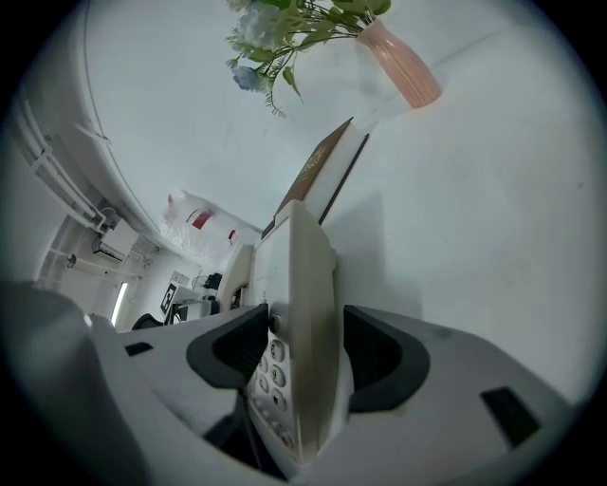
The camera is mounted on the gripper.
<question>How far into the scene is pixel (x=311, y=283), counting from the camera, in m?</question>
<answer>about 0.101 metres</answer>
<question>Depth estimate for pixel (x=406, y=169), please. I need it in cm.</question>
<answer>about 12.0 centimetres</answer>
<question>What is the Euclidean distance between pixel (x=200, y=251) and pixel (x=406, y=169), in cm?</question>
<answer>about 99.1 centimetres</answer>
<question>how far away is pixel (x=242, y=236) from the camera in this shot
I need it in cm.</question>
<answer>about 84.0 centimetres</answer>
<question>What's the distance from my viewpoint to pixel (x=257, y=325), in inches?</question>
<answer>about 3.4 inches</answer>
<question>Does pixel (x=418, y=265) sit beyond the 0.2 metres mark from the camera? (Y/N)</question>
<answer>N</answer>
